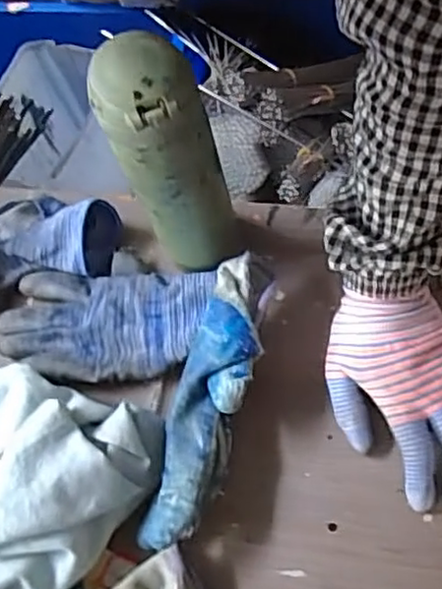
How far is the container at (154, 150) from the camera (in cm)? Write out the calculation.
Edges: (115, 34), (225, 260)
True size ≈ 17.5 cm
Apparent size = √((225 − 115)² + (260 − 34)²) = 251 px
Focal length ≈ 650 px
Depth = focal length × true size / apparent size = 650 × 17.5 / 251 = 45.3 cm
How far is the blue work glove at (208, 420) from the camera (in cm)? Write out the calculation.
Edges: (249, 251), (156, 552)
True size ≈ 23.1 cm
Apparent size = √((249 − 156)² + (552 − 251)²) = 315 px
Depth = focal length × true size / apparent size = 650 × 23.1 / 315 = 47.7 cm
